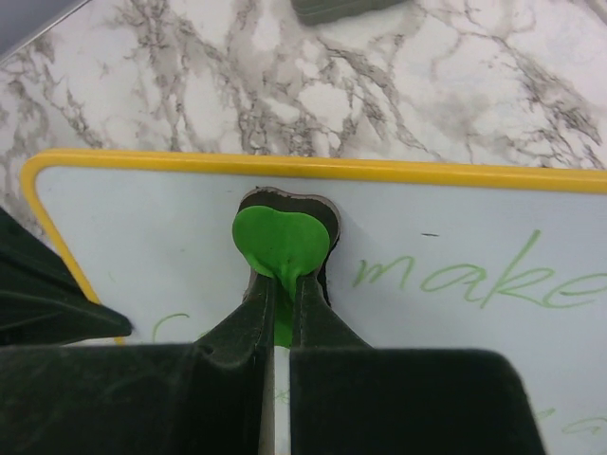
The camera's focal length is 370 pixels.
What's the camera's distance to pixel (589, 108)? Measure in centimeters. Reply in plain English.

The estimated depth of pixel (589, 108) from the camera is 32.7 centimeters.

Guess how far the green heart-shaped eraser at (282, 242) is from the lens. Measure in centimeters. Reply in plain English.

The green heart-shaped eraser at (282, 242) has a depth from the camera of 12.7 centimeters.

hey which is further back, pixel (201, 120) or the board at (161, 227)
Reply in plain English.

In this photo, of pixel (201, 120) and the board at (161, 227), the more distant one is pixel (201, 120).

